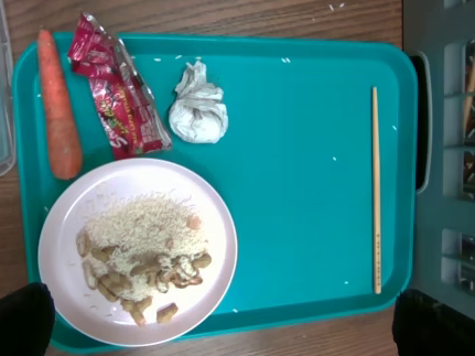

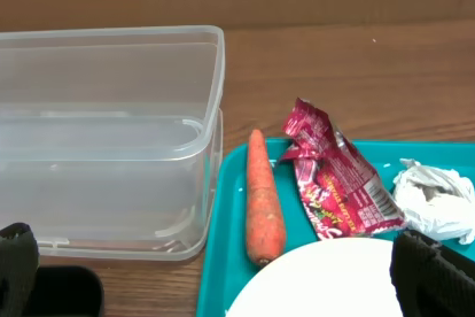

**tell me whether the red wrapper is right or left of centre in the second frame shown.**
right

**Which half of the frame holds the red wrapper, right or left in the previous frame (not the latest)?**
left

